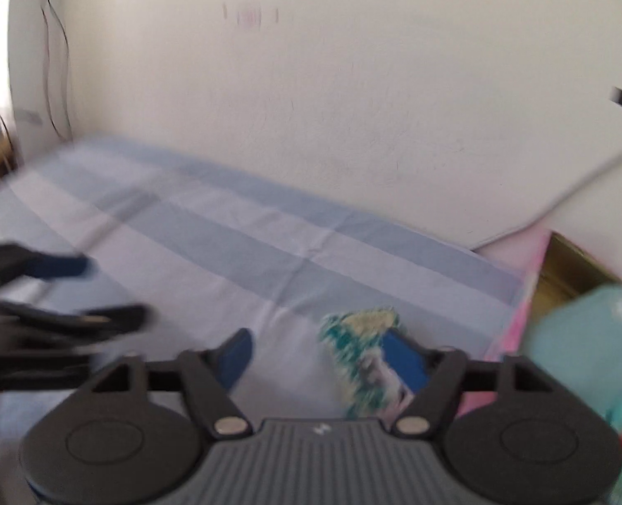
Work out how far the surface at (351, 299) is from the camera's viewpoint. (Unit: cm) About 25.5 cm from the camera.
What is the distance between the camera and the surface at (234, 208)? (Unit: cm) I'd say 34.1 cm.
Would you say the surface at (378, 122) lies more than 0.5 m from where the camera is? no
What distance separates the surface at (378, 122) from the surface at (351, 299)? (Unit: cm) Roughly 19.2 cm.
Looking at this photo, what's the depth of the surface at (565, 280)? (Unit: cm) Roughly 27.6 cm.
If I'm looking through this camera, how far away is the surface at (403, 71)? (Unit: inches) 10.4 in, roughly.
